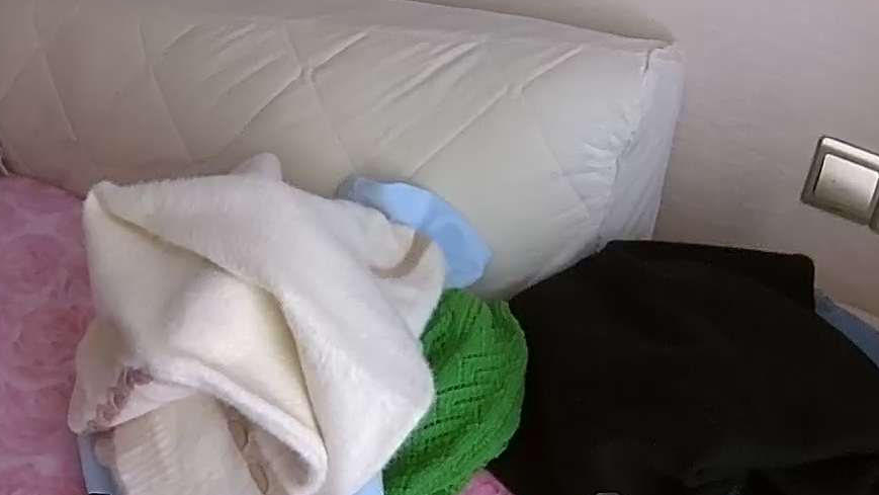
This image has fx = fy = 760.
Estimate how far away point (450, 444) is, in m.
0.584
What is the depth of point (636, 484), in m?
0.495
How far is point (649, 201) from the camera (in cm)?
76.0
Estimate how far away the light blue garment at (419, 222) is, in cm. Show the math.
Actual size ≈ 14.8 cm
Opposite edges: (364, 177), (483, 274)
Apparent size = √((483 − 364)² + (274 − 177)²) = 154 px
Depth = focal length × actual size / apparent size = 760 × 14.8 / 154 = 73.0 cm
